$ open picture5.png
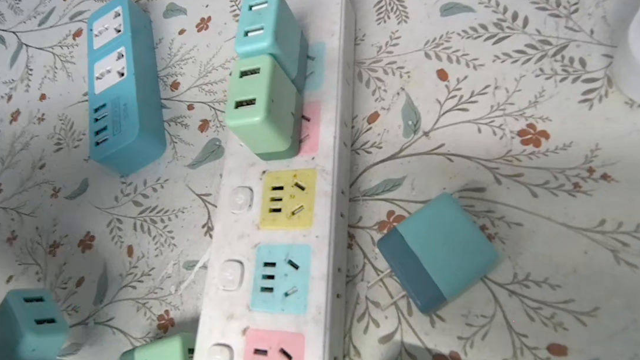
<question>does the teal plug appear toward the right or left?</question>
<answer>right</answer>
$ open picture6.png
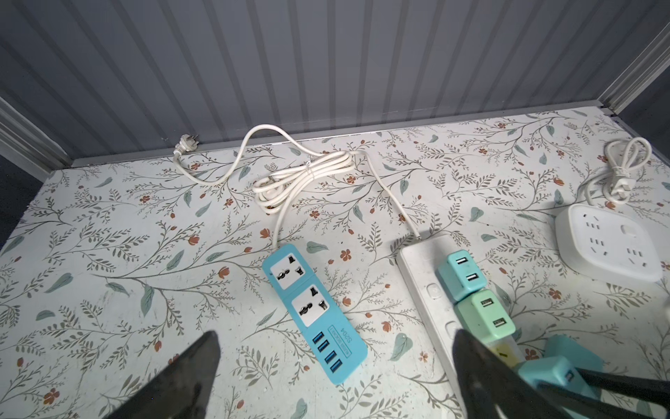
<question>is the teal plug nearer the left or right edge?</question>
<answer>right</answer>
